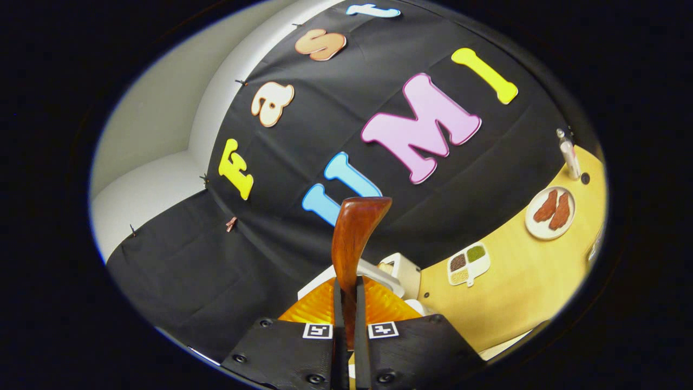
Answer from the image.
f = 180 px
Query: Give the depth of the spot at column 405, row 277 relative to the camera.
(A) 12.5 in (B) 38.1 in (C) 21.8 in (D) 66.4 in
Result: (C) 21.8 in
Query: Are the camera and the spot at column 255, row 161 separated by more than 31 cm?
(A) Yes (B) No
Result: (A) Yes
